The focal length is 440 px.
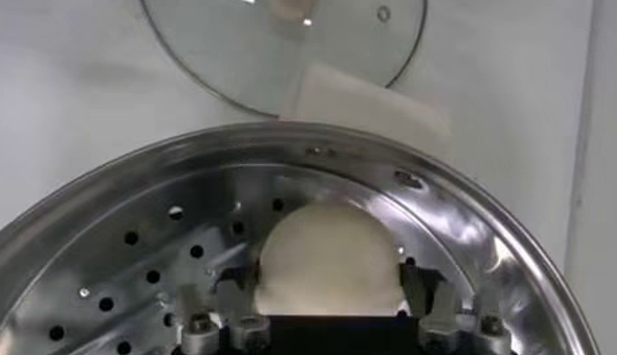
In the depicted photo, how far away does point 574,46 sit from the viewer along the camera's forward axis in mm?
490

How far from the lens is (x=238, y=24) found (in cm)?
39.4

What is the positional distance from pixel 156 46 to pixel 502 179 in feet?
1.166

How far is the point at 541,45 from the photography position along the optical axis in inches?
18.80

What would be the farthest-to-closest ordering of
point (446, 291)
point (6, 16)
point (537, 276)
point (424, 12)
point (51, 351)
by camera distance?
point (424, 12), point (6, 16), point (537, 276), point (51, 351), point (446, 291)

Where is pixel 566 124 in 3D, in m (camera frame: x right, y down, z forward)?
(0.282, -0.058, 0.475)

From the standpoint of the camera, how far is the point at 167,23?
1.252 ft

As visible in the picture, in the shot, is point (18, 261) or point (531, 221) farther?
point (531, 221)

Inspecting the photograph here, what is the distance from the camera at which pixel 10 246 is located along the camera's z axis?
0.684 feet

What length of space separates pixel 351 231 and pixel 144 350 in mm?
130

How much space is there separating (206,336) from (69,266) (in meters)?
0.135

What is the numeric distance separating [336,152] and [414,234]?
6.7cm

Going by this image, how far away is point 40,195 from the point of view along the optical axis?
347mm

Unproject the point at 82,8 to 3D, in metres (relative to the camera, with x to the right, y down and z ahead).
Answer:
(-0.191, -0.143, 0.369)

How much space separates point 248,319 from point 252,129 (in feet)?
0.399

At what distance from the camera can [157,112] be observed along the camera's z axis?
37.2cm

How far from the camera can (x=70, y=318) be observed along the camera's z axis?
0.224 m

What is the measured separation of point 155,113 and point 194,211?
155 millimetres

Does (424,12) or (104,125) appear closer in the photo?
(104,125)

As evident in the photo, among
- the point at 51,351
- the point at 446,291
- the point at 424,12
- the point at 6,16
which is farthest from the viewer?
the point at 424,12

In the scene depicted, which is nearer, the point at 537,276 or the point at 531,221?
the point at 537,276

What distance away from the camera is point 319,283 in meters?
0.218

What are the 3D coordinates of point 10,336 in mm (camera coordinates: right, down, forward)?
(-155, 82, 228)
